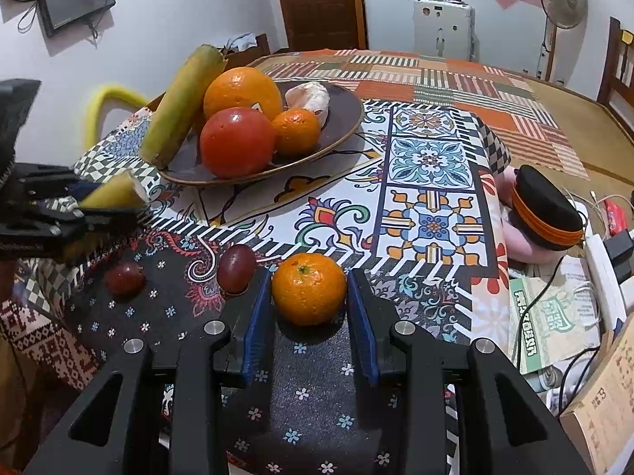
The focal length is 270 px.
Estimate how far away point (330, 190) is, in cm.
18.5
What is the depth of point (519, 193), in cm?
29.7
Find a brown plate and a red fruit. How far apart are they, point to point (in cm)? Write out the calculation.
Brown plate: pixel (186, 170), depth ≈ 20.4 cm
Red fruit: pixel (237, 140), depth ≈ 15.1 cm
Offset in the image plane ≈ 5.8 cm
Depth offset = 20.4 - 15.1 = 5.3 cm
Straight-line distance = √(offset in the image plane² + depth offset²) = √(5.8² + 5.3²) = 7.9 cm
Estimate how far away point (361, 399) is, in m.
0.092
